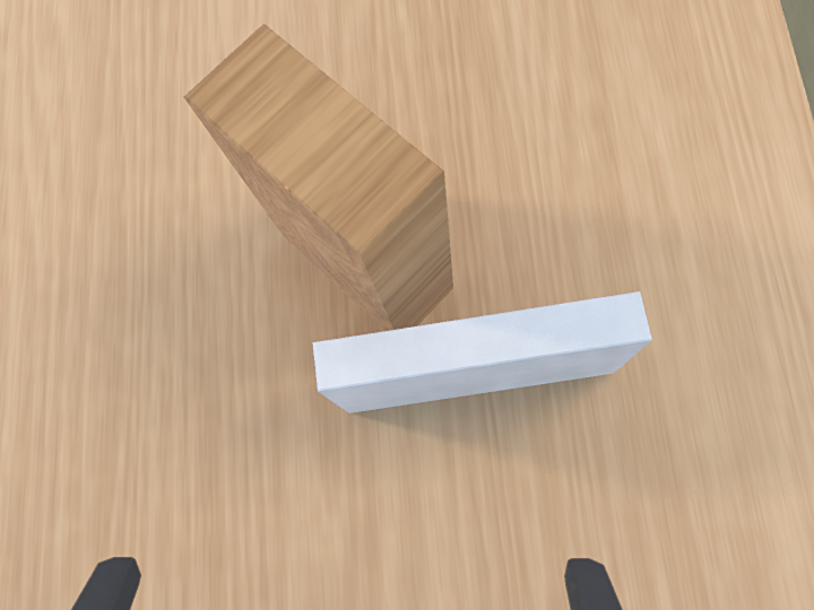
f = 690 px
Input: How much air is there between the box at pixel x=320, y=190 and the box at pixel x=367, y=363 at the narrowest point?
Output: 1.3 cm
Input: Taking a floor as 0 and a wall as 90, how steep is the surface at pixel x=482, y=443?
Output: 0 deg
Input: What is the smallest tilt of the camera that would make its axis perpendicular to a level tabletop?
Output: 16 deg
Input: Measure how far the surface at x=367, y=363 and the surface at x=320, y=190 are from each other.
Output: 9.1 cm
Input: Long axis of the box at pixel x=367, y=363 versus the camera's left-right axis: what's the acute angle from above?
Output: 8 deg
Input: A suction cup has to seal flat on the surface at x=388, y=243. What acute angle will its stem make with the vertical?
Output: 90 deg
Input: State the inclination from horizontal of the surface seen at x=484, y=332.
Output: 0 deg
